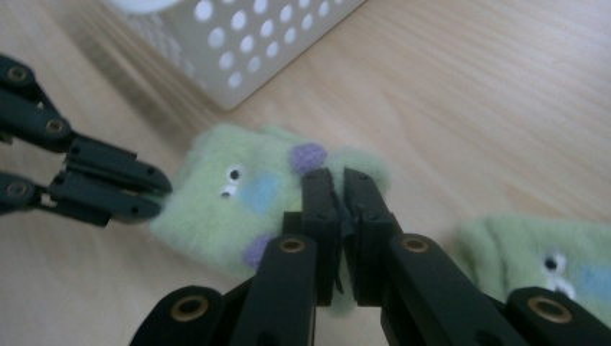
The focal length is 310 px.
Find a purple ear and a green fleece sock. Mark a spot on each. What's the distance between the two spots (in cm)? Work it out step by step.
Purple ear: pixel (309, 154), depth ≈ 10.8 cm
Green fleece sock: pixel (515, 251), depth ≈ 11.7 cm
Offset across the image ≈ 8.5 cm
Depth offset = 11.7 - 10.8 = 0.9 cm
Straight-line distance = √(offset across the image² + depth offset²) = √(8.5² + 0.9²) = 8.5 cm
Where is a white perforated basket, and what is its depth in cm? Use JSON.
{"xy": [229, 39], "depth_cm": 16.0}
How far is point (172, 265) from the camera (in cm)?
16.3
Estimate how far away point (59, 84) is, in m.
0.236
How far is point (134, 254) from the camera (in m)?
0.169
